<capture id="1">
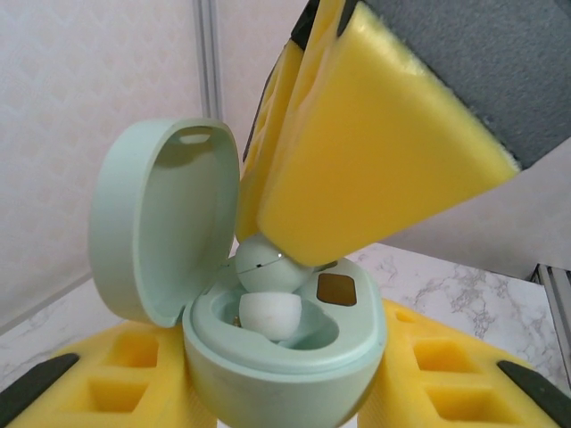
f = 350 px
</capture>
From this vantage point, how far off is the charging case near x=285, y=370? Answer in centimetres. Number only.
5.1
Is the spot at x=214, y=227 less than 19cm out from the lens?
Yep.
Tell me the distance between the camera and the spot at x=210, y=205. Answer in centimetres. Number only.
9.6
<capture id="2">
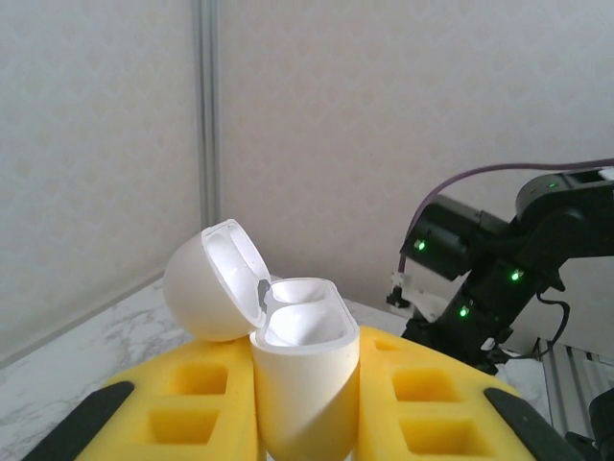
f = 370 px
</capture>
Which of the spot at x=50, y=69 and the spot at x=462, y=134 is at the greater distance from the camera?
spot at x=462, y=134
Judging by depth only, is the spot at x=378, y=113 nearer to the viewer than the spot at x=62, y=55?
Nope.
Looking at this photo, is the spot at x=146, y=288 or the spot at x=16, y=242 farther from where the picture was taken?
spot at x=146, y=288
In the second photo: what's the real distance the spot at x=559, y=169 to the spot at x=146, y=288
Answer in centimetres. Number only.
75.2
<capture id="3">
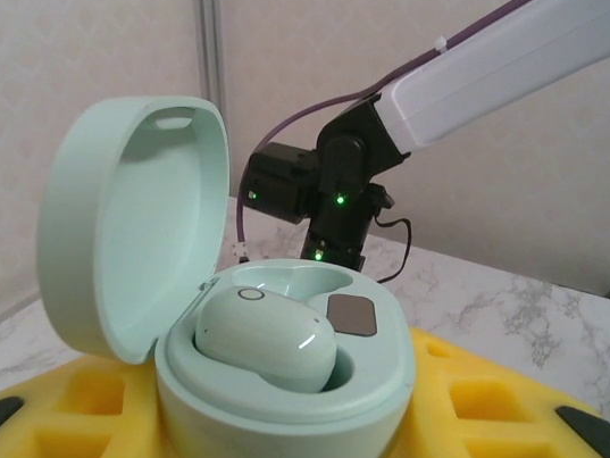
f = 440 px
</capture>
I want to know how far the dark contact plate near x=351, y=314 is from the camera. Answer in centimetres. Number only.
8.8
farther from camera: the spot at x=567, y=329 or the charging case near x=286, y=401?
spot at x=567, y=329
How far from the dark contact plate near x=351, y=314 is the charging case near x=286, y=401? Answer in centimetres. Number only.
2.8
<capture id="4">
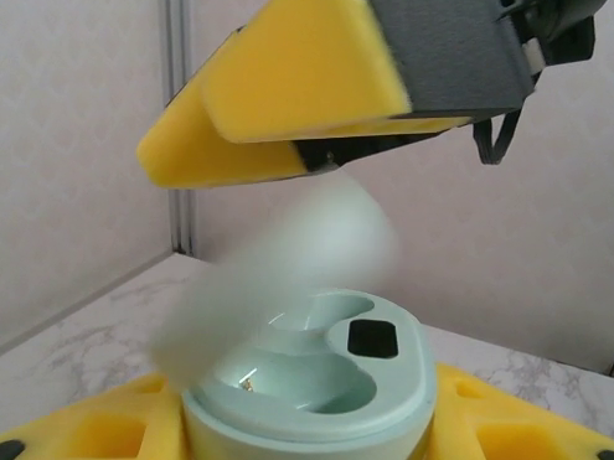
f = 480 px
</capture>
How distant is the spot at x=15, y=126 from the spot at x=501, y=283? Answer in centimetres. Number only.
67.4
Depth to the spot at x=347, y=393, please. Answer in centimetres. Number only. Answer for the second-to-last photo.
6.7
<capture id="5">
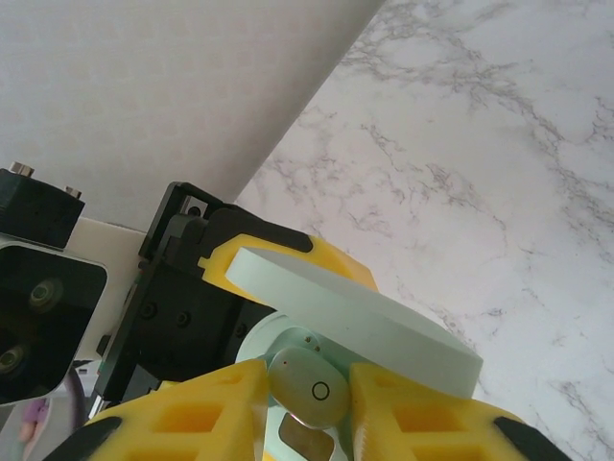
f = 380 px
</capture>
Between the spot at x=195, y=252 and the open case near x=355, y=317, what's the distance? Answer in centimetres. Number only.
8.0
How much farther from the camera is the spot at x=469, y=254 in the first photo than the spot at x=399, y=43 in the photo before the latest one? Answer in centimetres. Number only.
61.7
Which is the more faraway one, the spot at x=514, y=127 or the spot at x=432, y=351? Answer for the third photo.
spot at x=514, y=127
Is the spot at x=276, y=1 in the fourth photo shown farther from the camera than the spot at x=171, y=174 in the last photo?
Nope.
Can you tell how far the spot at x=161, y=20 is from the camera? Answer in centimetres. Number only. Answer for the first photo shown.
64.7
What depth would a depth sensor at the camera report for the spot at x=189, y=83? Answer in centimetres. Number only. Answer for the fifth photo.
60.9
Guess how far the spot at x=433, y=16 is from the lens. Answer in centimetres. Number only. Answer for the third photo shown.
63.6
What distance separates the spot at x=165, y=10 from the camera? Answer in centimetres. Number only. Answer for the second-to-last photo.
74.7
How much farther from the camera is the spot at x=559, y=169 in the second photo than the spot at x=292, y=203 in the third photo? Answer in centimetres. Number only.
15.6
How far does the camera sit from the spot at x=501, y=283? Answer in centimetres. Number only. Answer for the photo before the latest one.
70.5
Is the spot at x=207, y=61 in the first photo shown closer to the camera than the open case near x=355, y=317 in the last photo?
Nope.
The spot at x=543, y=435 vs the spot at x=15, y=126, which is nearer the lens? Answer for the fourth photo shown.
spot at x=543, y=435
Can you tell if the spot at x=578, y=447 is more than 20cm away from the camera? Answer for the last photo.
Yep.
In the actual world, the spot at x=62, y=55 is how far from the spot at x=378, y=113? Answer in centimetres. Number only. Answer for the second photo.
50.1
